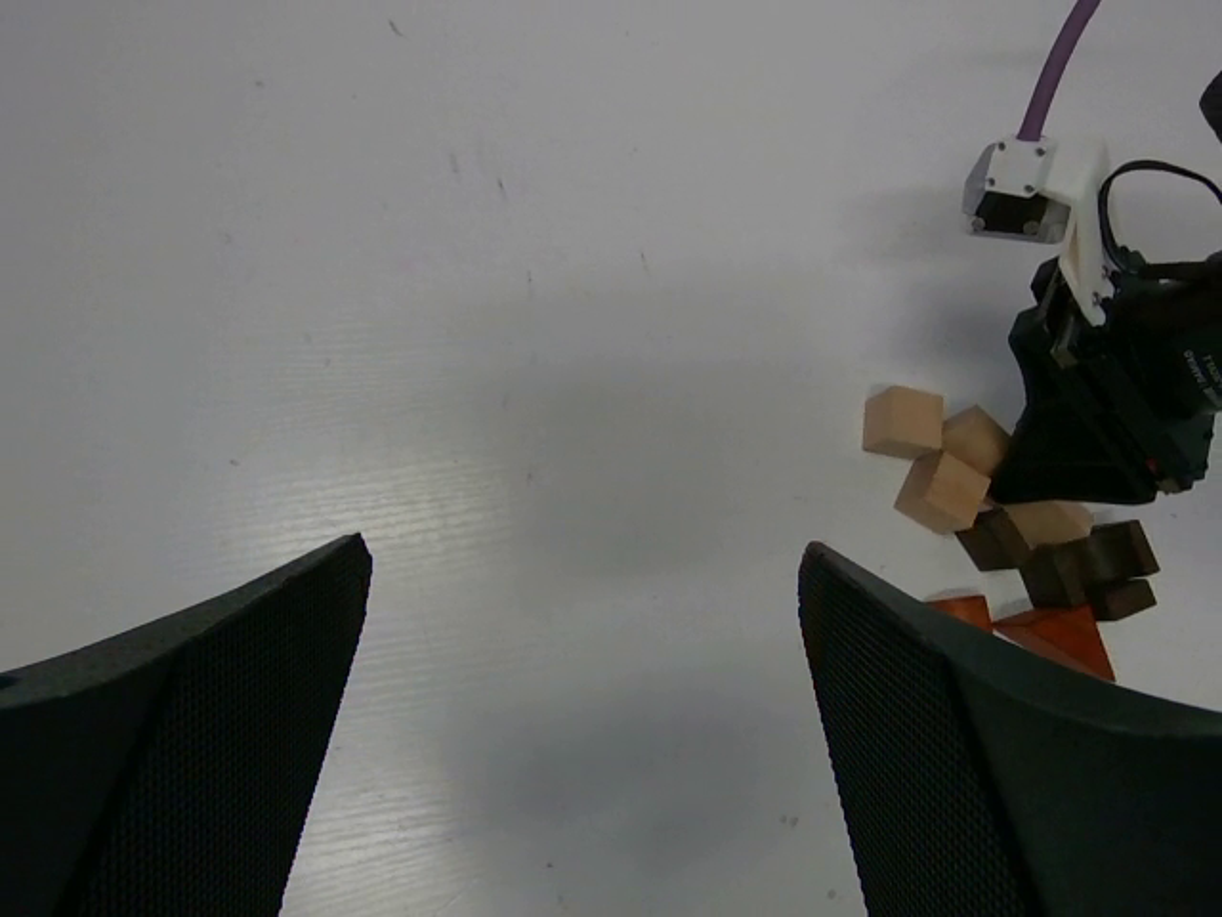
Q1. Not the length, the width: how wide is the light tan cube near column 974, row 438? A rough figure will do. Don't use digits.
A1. Three centimetres.

